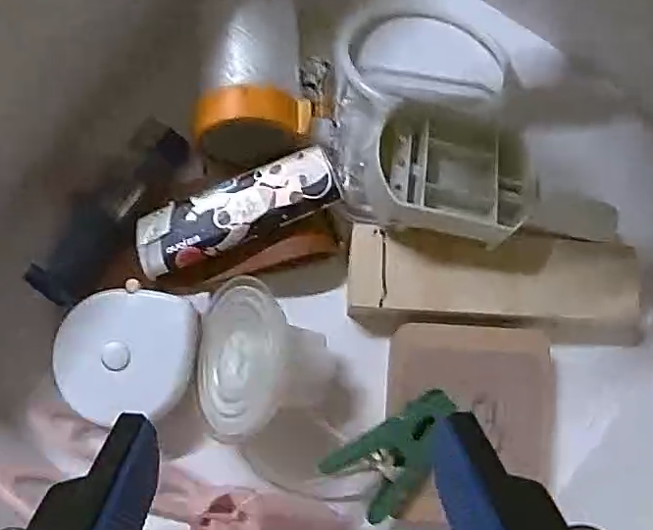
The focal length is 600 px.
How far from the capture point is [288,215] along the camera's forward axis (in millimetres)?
223

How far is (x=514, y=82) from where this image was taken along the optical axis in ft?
0.907

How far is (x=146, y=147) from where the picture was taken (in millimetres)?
236

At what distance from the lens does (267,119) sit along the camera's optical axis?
220mm

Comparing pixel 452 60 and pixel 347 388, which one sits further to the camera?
pixel 452 60

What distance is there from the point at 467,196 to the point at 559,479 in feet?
0.395

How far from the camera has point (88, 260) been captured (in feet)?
0.727

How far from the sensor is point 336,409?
23.0 cm

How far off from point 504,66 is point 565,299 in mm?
122

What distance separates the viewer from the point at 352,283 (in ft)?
0.751

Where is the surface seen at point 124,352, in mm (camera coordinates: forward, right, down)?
(207, -73, 31)

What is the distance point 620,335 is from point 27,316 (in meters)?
0.253

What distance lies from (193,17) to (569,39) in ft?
0.613

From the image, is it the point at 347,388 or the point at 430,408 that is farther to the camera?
the point at 347,388

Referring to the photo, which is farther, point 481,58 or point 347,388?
point 481,58

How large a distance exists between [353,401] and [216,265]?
75 millimetres

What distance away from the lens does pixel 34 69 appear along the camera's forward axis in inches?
7.71

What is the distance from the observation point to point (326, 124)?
25.3cm

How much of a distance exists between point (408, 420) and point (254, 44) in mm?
156

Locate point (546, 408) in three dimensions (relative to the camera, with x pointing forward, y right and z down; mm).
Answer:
(222, 87, 56)

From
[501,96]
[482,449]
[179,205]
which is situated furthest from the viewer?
[501,96]

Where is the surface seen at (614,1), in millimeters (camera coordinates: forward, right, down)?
(236, 134, -121)

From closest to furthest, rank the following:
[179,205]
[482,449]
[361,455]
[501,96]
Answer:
[482,449], [361,455], [179,205], [501,96]
